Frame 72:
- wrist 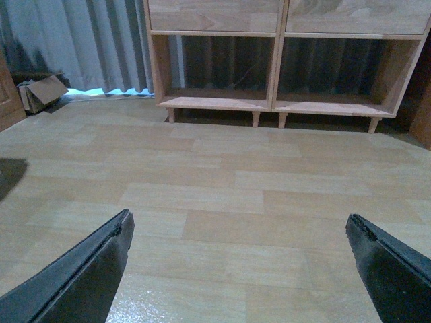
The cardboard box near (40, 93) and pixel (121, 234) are 177.3 cm apart.
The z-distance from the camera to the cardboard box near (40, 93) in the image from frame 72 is 151.5 cm.
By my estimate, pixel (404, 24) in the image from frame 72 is 106.6 cm from the camera.
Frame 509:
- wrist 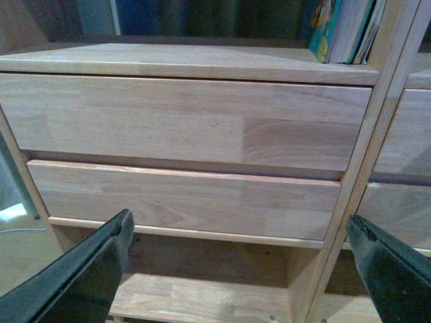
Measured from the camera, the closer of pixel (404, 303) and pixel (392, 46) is pixel (404, 303).
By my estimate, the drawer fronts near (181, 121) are 40.3 cm from the camera.
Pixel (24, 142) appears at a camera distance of 46.2 cm.
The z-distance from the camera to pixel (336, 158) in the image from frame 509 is 41.1 cm.
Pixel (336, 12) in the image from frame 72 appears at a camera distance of 105.8 cm.
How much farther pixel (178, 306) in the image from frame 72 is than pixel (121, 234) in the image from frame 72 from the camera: 51.0 cm.
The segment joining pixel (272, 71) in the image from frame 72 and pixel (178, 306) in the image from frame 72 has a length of 104.5 cm.
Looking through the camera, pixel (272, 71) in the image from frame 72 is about 123.8 cm away.
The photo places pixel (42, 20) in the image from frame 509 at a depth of 51.4 cm.
